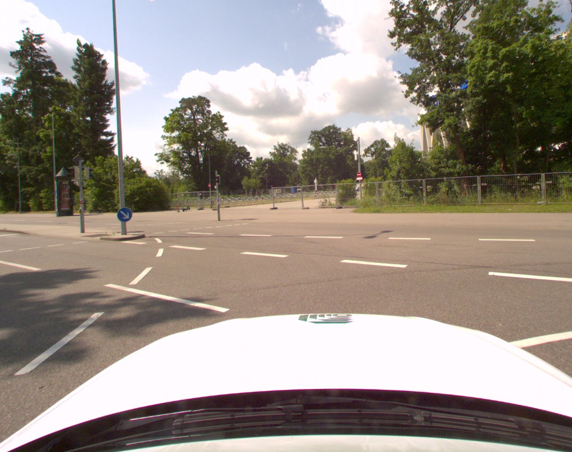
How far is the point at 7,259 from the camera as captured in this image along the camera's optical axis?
10.1 metres

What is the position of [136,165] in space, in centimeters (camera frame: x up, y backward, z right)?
(757, -4242, -1827)

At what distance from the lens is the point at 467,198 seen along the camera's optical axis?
21.5 meters

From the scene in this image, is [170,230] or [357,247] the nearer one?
[357,247]

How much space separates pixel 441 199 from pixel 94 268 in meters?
20.4

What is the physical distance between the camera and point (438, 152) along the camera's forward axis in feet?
74.6

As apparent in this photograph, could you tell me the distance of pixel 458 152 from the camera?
877 inches

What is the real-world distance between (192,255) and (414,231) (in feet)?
26.1

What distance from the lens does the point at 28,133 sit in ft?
180

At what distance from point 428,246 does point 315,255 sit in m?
3.22

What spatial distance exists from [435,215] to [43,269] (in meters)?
16.3

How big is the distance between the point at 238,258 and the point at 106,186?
40.7 m

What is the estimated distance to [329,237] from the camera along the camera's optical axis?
37.5 feet

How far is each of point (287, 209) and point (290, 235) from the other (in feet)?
52.4

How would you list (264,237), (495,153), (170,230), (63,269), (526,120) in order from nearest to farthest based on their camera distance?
(63,269) → (264,237) → (170,230) → (526,120) → (495,153)

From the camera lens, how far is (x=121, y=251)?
407 inches

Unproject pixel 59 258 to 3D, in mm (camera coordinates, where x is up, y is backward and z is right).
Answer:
(-813, -9889, -6126)

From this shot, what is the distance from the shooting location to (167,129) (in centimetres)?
6325

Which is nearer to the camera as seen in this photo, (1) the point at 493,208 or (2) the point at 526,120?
(1) the point at 493,208

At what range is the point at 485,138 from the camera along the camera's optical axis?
22.3 metres

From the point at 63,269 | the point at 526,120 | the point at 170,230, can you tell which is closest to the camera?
the point at 63,269

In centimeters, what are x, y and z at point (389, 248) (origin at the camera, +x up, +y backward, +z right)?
(-58, -873, 286)

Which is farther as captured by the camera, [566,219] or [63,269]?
[566,219]
